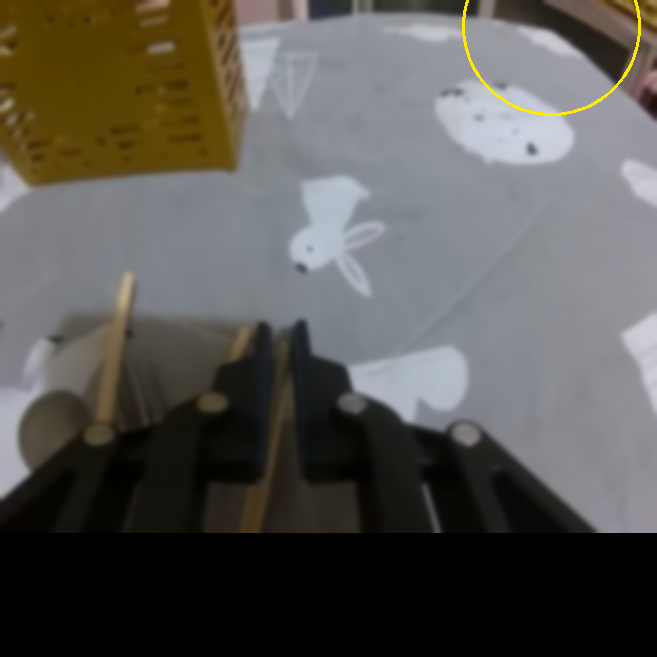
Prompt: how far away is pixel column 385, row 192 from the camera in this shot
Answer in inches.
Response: 6.9 inches.

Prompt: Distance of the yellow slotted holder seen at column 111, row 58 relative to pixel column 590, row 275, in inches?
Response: Best guess: 9.9 inches.

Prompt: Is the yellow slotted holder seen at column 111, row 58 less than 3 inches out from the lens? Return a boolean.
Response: False

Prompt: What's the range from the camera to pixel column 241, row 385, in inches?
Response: Close to 3.2 inches.

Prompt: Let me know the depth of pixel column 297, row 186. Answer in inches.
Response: Its depth is about 7.0 inches.

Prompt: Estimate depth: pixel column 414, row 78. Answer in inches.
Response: Roughly 9.3 inches.

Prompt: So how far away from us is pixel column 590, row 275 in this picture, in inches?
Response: Roughly 6.0 inches.

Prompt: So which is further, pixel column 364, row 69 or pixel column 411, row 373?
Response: Pixel column 364, row 69 is deeper.

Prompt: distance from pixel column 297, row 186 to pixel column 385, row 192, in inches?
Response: Approximately 1.7 inches.

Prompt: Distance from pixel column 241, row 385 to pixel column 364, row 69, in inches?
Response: Close to 9.4 inches.

